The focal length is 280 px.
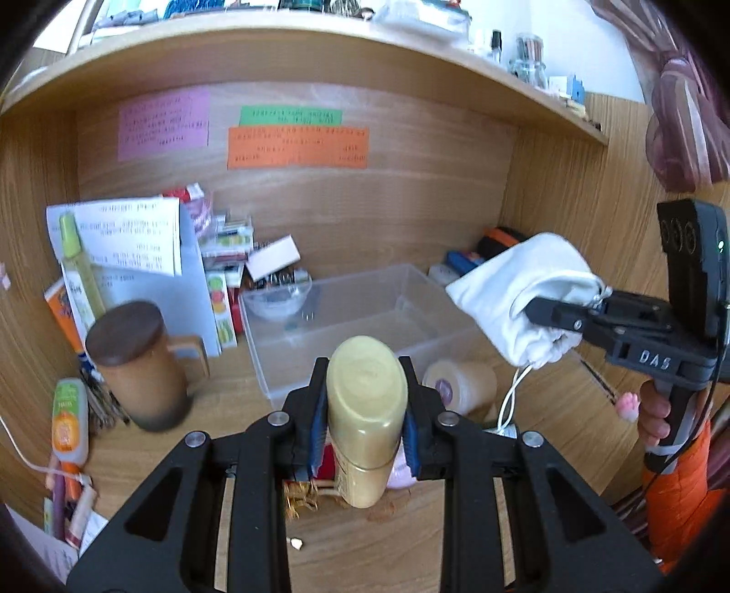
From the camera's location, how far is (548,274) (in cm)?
15.5

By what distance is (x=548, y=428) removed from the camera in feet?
0.875

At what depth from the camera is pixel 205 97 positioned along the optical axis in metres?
0.260

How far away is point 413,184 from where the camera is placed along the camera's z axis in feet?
1.481

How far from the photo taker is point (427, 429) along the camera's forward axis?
0.075 m

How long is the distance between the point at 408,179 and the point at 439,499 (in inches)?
17.90

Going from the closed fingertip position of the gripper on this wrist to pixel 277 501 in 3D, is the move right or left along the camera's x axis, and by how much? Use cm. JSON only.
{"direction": "left", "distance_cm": 1.8}

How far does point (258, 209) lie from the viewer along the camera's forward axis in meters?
0.382

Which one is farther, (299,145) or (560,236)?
(560,236)

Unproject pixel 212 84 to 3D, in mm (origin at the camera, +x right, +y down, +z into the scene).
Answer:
(-203, -281, 253)

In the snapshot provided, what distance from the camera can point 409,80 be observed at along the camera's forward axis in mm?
269

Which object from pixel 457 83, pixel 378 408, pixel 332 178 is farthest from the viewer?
pixel 332 178

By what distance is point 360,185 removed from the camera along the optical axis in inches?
16.61

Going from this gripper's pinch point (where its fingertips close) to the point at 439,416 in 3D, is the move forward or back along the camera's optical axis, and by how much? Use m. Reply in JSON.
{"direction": "back", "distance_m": 0.052}

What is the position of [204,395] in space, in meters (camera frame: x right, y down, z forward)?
(-0.185, 0.115, 0.270)

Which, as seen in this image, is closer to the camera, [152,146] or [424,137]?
[152,146]

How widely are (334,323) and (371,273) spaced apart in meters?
0.090

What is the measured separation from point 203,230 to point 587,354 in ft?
2.025

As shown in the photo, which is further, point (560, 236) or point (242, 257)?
point (560, 236)

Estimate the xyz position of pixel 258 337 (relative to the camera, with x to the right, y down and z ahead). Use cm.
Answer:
(-14.6, 5.8, 36.1)

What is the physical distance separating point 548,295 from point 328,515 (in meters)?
0.244

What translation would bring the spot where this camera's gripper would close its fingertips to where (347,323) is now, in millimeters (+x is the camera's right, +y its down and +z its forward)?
(-25, 6, 284)

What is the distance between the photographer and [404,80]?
26.7 cm

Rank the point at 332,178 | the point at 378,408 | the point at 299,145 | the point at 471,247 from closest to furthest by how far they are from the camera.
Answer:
1. the point at 378,408
2. the point at 299,145
3. the point at 332,178
4. the point at 471,247

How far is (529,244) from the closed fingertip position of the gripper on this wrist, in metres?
0.148

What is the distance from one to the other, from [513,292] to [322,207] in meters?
0.330

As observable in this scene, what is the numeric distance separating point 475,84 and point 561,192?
11.11 inches
